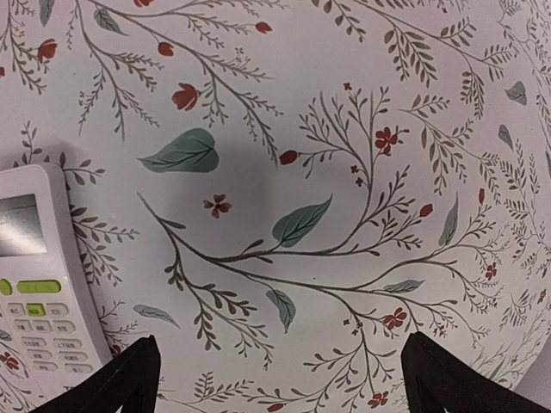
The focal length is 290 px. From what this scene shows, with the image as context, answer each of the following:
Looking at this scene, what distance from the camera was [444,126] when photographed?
0.144 m

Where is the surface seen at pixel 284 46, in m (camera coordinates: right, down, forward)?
(0.003, -0.072, 0.120)

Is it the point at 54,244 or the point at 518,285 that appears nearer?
the point at 54,244

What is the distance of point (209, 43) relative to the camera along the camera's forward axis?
113mm

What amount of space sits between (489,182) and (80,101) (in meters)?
0.237

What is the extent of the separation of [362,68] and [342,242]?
87mm

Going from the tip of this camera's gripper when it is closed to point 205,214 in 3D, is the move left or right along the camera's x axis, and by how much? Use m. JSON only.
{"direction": "left", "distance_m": 0.033}

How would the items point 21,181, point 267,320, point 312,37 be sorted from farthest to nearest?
1. point 267,320
2. point 312,37
3. point 21,181

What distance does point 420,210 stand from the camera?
150 millimetres

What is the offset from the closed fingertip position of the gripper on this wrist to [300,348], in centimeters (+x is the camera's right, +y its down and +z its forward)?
(1.2, 2.7, 5.7)

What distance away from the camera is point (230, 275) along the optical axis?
0.441 ft

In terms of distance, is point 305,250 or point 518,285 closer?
point 305,250

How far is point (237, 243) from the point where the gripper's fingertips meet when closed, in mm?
56

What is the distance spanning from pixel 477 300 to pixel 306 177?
16.7cm

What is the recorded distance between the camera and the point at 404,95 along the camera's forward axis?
13.6 cm

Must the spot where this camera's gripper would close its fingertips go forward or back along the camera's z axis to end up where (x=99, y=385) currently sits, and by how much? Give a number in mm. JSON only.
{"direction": "back", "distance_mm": 34}

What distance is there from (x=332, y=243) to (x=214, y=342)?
8.0 centimetres

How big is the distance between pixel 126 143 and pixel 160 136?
16 mm

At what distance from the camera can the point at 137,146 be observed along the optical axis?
0.379 feet

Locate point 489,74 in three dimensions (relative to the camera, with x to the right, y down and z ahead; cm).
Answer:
(14.0, -8.7, 14.6)

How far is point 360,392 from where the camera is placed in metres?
0.170

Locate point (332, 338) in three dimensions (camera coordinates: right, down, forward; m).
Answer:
(0.032, 0.076, 0.154)

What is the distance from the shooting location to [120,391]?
66 mm

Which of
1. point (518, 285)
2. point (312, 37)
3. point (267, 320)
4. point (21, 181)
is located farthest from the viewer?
point (518, 285)

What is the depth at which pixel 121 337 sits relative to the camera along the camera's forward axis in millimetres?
129

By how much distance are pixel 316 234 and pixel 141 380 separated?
0.324 feet

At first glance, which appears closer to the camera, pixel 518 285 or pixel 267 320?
pixel 267 320
